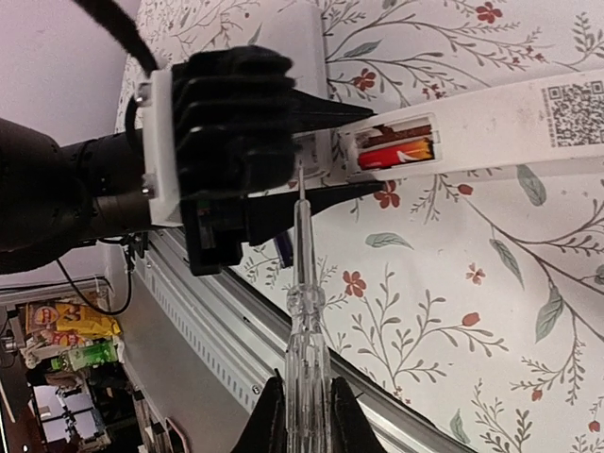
### What's the distance to the point at x=412, y=363 from the camera position, in centimeters?
Around 18.0 centimeters.

### How far is the point at x=199, y=380 from the point at x=478, y=136, in centimeters?
Approximately 42.3 centimeters.

### Am I right that the point at x=297, y=59 is closer to the camera than the point at x=199, y=380, or not? True or false?
True

### Farther one, the point at x=167, y=162 or the point at x=478, y=136?
the point at x=478, y=136

### In the actual world, the point at x=481, y=304 is how far from the point at x=167, y=162, in centimeters?
I get 16.0 centimeters.

### The point at x=332, y=41 — depth, in centimeters?
Around 20.0 centimeters.

### I need the actual distance from the point at x=412, y=363 to the point at x=332, y=41, not the on-screen one. (Unit: centimeters)
Somewhere around 22.0 centimeters.

